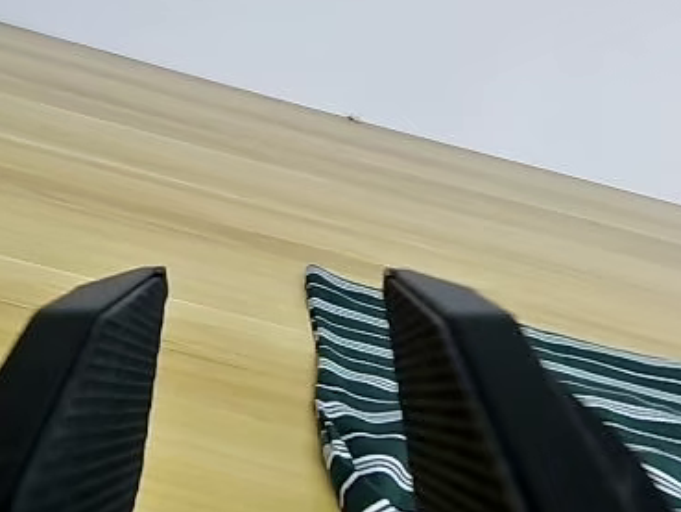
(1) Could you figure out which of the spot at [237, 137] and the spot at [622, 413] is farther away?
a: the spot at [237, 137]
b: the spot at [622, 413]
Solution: a
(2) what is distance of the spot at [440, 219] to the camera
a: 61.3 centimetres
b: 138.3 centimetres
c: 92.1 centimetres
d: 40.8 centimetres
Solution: a
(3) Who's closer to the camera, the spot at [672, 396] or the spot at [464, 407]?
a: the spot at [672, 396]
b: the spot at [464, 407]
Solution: b
